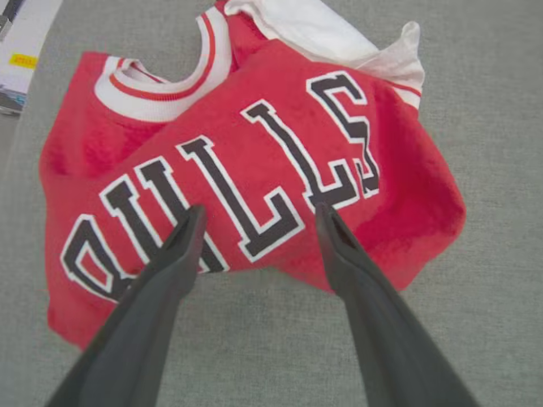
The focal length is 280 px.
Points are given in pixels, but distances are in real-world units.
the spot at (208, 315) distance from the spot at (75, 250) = 9.0 cm.
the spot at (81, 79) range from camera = 13.8 cm.
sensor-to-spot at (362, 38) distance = 18.1 cm.
